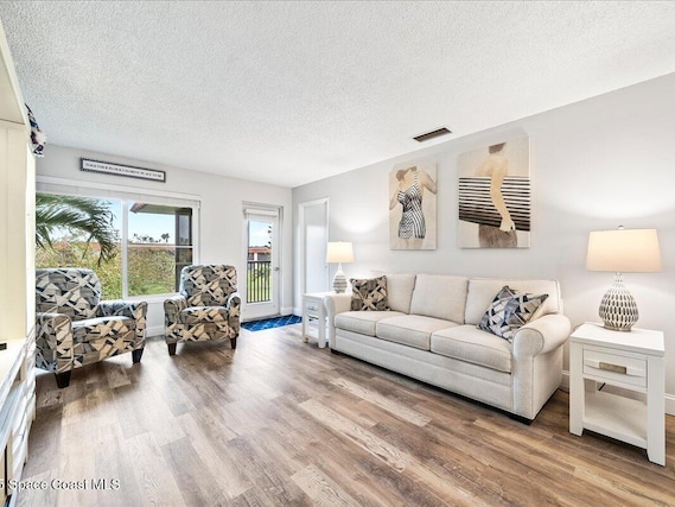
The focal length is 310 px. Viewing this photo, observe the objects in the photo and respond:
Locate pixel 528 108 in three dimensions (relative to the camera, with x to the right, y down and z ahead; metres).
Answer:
(1.62, -1.23, 2.60)

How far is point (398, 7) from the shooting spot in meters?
1.56

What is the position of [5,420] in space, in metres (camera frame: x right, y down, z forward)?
(-1.29, 0.65, 1.20)

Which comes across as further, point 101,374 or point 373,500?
point 101,374

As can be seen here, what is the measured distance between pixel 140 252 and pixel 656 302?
5336 mm

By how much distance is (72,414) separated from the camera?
2.16 m

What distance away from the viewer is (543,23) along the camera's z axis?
1.65 metres

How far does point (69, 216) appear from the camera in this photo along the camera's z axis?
3.66 m

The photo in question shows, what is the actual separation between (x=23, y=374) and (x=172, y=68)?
1.98 metres

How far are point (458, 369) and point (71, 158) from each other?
184 inches

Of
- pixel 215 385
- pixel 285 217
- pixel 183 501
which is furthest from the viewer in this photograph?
pixel 285 217

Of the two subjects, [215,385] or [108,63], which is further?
[215,385]

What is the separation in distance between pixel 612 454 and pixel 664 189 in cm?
181

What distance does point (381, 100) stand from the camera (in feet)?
8.11

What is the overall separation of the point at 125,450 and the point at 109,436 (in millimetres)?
233

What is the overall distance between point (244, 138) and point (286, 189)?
2.35m

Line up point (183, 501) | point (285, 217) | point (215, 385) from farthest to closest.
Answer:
point (285, 217)
point (215, 385)
point (183, 501)

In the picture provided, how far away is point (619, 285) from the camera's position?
2.15m

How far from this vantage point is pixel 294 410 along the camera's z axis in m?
2.22

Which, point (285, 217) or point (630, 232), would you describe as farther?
point (285, 217)

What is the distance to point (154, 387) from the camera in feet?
8.51

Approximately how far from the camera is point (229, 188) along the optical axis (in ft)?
16.1

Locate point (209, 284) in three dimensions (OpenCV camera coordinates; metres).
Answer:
(-1.68, 0.40, 4.04)
